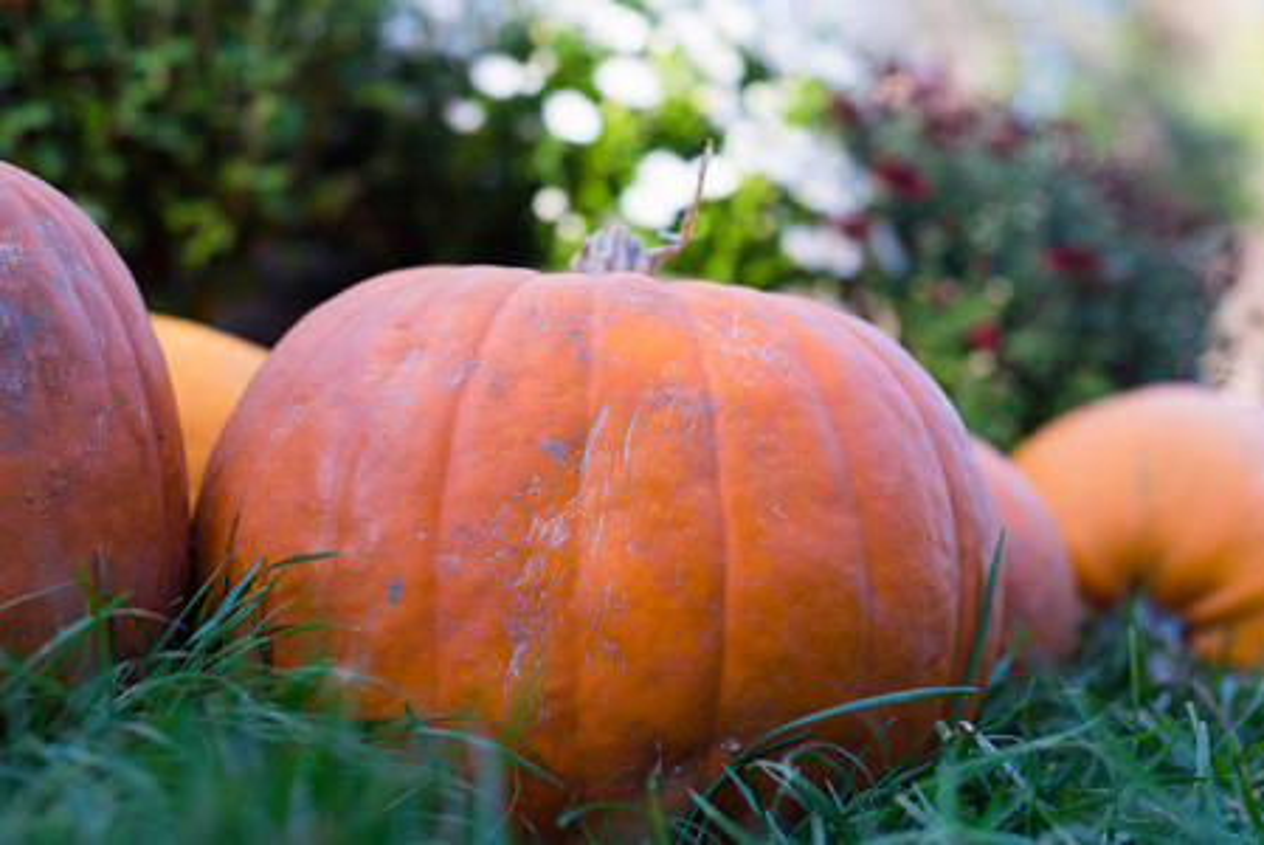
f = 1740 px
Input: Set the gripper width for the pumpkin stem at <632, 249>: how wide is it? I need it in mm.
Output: 26 millimetres
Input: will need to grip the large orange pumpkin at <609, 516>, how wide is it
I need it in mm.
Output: 302 millimetres
